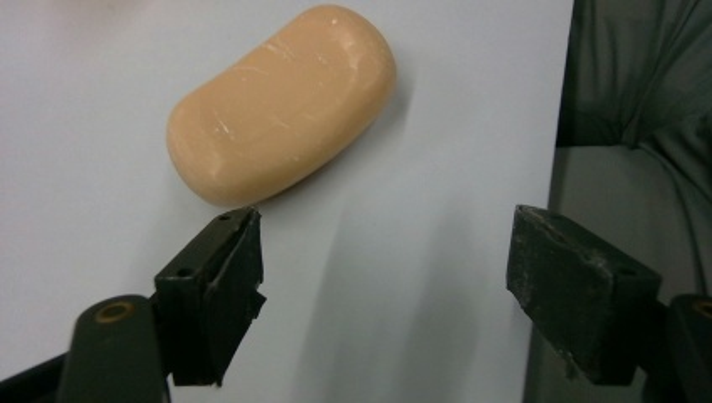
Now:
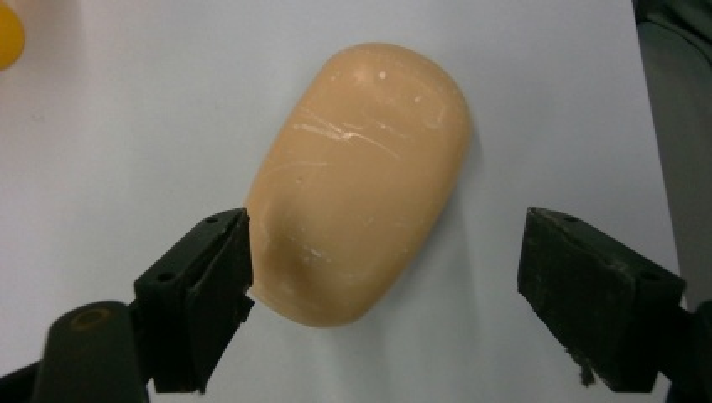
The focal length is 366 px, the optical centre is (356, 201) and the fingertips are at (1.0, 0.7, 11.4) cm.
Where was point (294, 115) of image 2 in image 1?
[268, 39]
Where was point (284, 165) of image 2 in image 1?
[242, 67]
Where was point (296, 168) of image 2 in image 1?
[248, 71]
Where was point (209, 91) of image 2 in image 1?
[231, 22]
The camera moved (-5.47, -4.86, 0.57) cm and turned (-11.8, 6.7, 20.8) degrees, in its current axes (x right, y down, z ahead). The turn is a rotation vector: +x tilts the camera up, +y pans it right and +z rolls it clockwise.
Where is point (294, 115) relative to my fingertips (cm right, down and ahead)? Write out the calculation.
Same point in image 1: (268, 39)
Lens distortion: small
Corrected for the turn = (268, 39) rotated by (11.8, -6.7, -20.8) degrees = (132, -11)
Shift in x = 132 - 294 = -162 px
Pixels from centre = 132 - 356 = -224 px
Depth = (focal length * move right - pixels from centre * move ahead) / shift = (366 * (-5.47) - (-224) * 0.57) / (-162) = (-2002.02 - (-127.68)) / (-162) = -1874.34 / (-162) = 11.6 cm
Right of the camera = (x - centre x) * depth / focal length = (294 - 356) * 11.6 / 366 = -2.0 cm
Down from the camera = (y - centre y) * depth / focal length = (115 - 201) * 11.6 / 366 = -2.7 cm
From the fingertips = (right, down, depth) - fingertips = (-2.0, -2.7, 11.6) - (1.0, 0.7, 11.4) = (-3.0, -3.4, 0.2) cm
Between the fingers? no
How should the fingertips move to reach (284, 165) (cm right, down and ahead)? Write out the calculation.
Same point in image 1: (242, 67)
Lens distortion: small
Corrected for the turn = (242, 67) rotated by (11.8, -6.7, -20.8) degrees = (118, 32)
Shift in x = 118 - 284 = -166 px
Pixels from centre = 118 - 356 = -238 px
Depth = (focal length * move right - pixels from centre * move ahead) / shift = (366 * (-5.47) - (-238) * 0.57) / (-166) = (-2002.02 - (-135.66)) / (-166) = -1866.36 / (-166) = 11.2 cm
Right of the camera = (x - centre x) * depth / focal length = (284 - 356) * 11.2 / 366 = -2.2 cm
Down from the camera = (y - centre y) * depth / focal length = (165 - 201) * 11.2 / 366 = -1.1 cm
From the fingertips = (right, down, depth) - fingertips = (-2.2, -1.1, 11.2) - (1.0, 0.7, 11.4) = (-3.2, -1.8, -0.2) cm
Between the fingers? no
